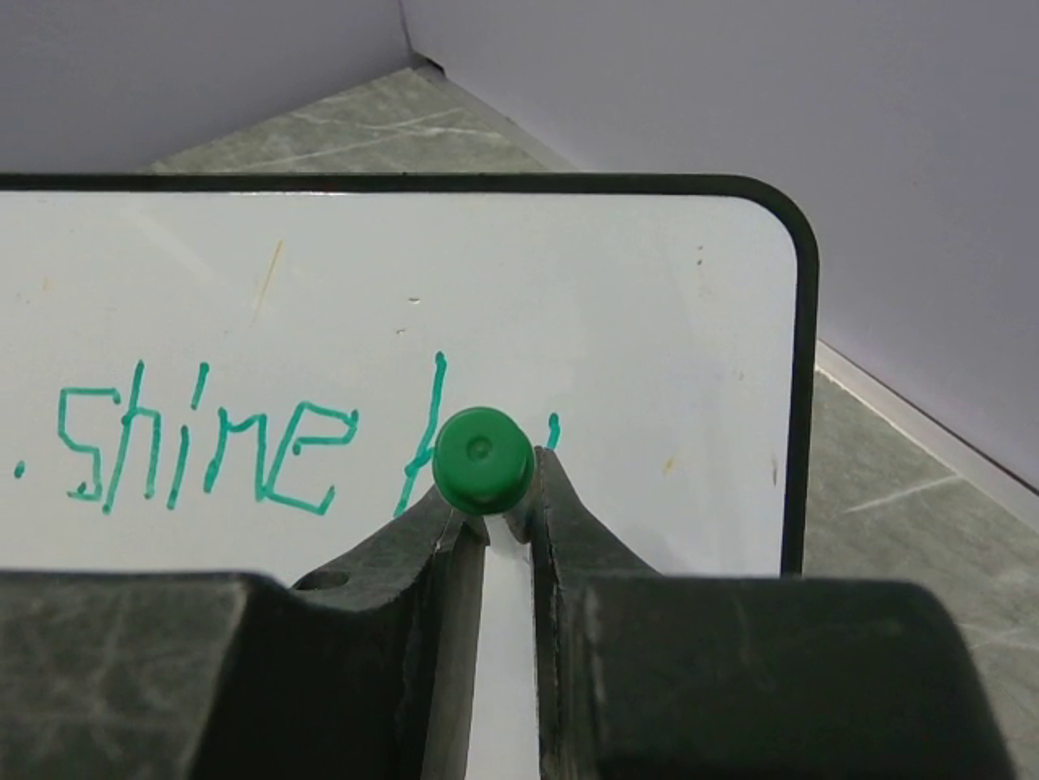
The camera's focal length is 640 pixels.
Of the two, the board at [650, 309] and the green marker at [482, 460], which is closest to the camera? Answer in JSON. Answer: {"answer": "green marker"}
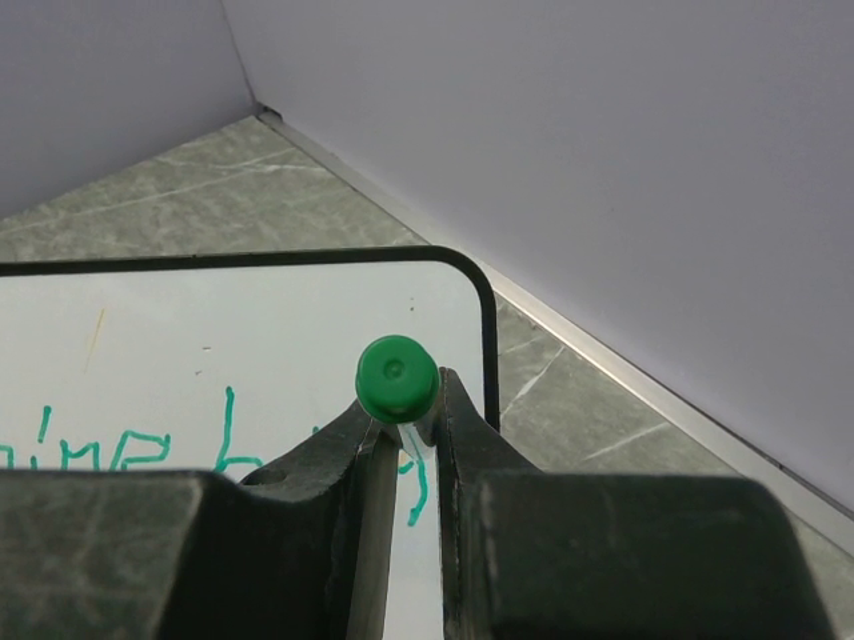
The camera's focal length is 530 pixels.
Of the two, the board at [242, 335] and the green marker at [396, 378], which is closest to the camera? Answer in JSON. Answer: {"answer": "green marker"}
